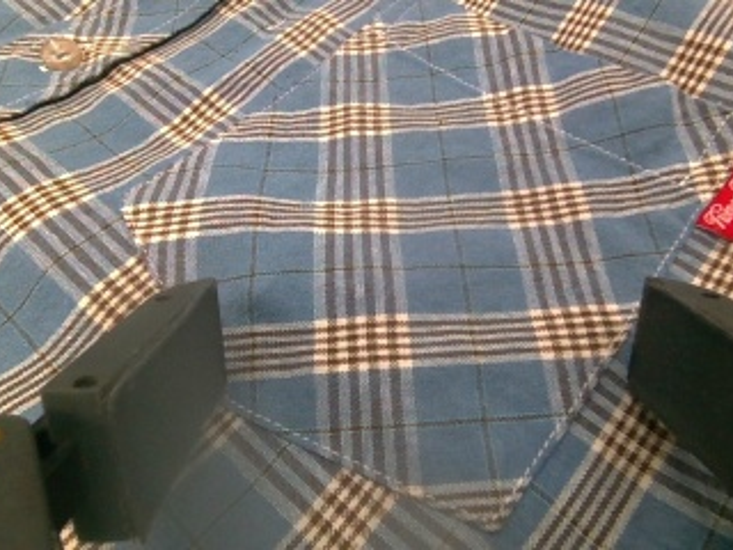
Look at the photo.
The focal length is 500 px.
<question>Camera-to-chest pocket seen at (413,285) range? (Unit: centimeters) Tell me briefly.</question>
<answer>About 12.7 centimeters from the camera.</answer>
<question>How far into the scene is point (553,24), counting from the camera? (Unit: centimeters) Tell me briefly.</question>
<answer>Around 17.0 centimeters.</answer>
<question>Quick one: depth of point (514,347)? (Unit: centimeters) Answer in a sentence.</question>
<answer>Point (514,347) sits about 11.8 centimeters away.</answer>
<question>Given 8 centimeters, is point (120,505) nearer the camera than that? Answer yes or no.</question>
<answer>yes</answer>
